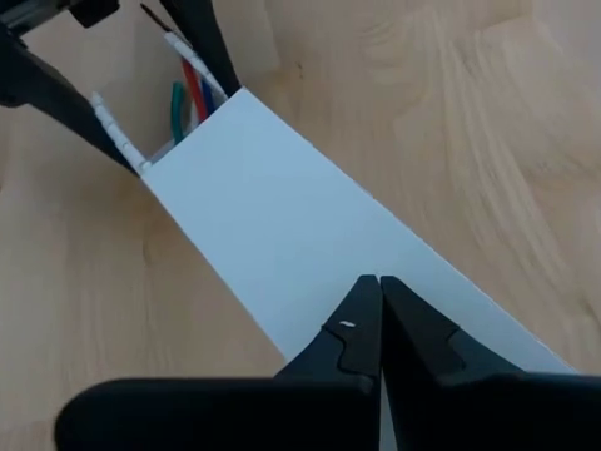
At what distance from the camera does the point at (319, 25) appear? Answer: I'd estimate 6.9in.
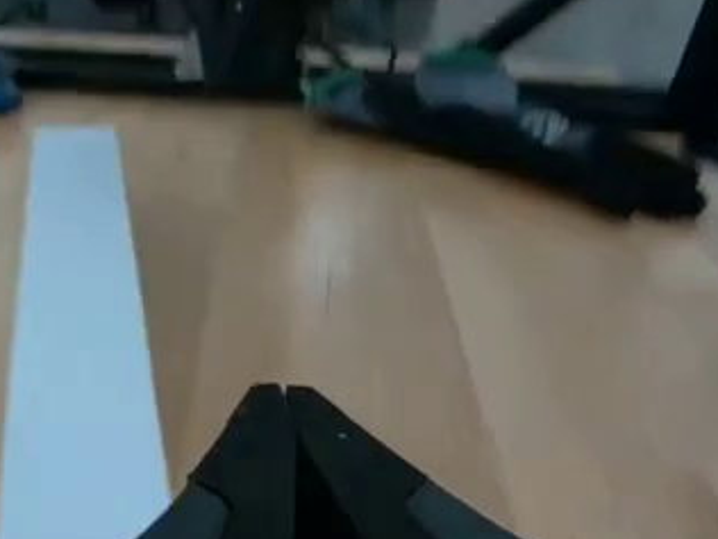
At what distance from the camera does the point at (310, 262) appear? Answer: I'd estimate 16.6in.
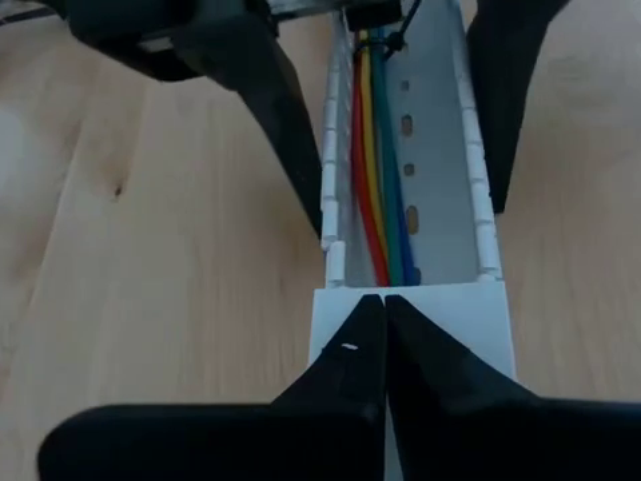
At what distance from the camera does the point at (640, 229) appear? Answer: I'd estimate 5.1in.
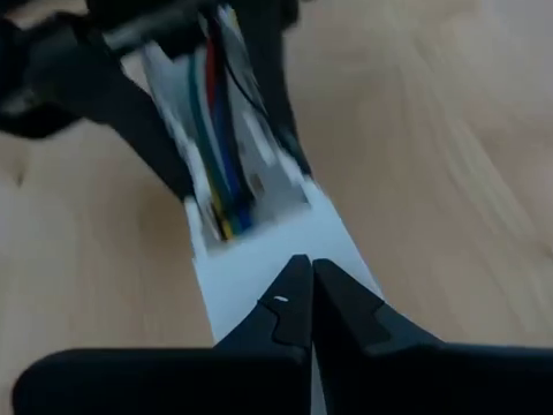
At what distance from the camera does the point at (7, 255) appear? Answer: I'd estimate 7.3in.
